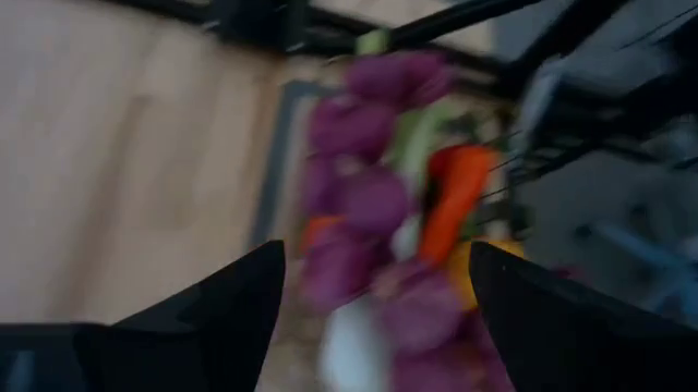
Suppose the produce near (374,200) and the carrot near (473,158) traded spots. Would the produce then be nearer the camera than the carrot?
no
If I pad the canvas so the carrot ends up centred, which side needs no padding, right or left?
left
